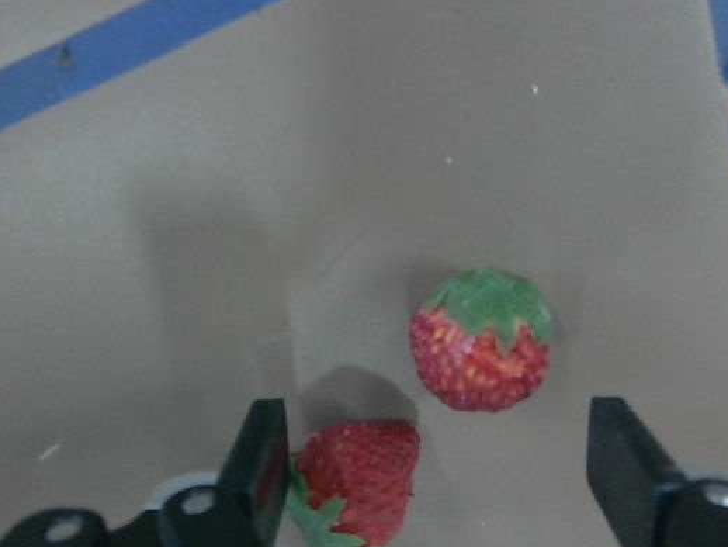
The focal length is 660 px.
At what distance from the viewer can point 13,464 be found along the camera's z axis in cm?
15.9

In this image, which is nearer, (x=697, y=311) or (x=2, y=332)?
(x=2, y=332)

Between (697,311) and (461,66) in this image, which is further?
(697,311)

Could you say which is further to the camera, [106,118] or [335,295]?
[335,295]

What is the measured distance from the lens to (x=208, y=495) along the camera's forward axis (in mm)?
108

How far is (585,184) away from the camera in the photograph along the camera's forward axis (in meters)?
0.16

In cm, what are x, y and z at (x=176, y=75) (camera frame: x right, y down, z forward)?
(-3.8, -4.0, 13.5)

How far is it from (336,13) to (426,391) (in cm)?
9.5

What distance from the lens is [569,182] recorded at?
0.518 ft

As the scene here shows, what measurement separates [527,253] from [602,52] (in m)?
0.05

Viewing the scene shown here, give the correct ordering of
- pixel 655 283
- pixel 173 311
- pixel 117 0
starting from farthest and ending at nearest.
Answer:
1. pixel 655 283
2. pixel 173 311
3. pixel 117 0

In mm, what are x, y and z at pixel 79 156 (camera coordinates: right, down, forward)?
(-58, -24, 137)

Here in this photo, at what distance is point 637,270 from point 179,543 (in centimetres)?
13.0

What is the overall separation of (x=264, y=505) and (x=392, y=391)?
5.6 cm

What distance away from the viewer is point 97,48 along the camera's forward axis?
0.428ft

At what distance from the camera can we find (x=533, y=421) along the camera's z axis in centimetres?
18.2

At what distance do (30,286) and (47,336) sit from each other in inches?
0.49

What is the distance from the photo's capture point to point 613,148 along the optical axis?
0.514 ft

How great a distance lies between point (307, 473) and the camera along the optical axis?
0.486 feet

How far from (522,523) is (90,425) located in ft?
0.40

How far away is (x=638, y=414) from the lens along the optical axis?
188 millimetres

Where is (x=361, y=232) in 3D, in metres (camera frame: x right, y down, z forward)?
(0.000, -0.010, 0.153)

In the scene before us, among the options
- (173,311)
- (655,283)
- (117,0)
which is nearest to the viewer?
(117,0)
